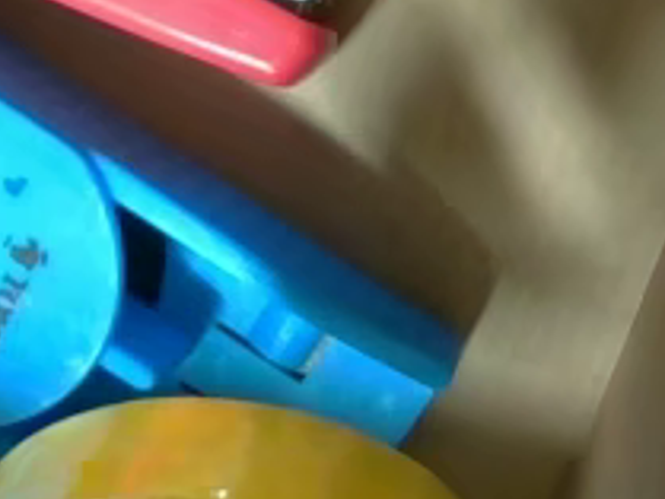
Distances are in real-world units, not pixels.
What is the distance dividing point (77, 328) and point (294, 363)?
0.032 metres

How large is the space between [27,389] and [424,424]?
6.3cm

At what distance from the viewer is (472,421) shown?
0.171 m

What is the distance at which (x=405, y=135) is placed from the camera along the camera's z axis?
162 mm

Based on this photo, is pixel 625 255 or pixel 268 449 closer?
pixel 268 449

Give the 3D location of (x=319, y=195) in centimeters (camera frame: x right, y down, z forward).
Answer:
(-0.2, -0.8, 16.7)

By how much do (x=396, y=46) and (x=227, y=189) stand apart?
3.4cm

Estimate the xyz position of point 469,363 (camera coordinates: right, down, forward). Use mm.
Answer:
(23, 19, 169)

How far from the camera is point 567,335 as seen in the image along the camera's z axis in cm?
16.5

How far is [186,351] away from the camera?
16.0cm

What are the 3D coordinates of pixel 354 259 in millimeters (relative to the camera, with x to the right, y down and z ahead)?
(4, 2, 168)

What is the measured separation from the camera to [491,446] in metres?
0.171

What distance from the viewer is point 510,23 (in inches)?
6.12

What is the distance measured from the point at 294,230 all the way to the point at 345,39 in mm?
30

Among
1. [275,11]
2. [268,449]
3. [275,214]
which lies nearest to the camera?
[268,449]

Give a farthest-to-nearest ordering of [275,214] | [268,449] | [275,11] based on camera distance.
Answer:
[275,214]
[275,11]
[268,449]

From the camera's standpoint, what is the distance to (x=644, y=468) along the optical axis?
0.129 metres

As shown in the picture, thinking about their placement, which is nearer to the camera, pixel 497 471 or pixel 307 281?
pixel 307 281

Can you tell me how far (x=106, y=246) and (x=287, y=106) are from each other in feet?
0.120

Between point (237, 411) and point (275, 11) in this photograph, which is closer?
point (237, 411)

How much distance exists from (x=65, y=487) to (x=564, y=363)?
9.9cm

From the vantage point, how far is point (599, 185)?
0.520 ft

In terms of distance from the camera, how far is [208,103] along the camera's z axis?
0.166m
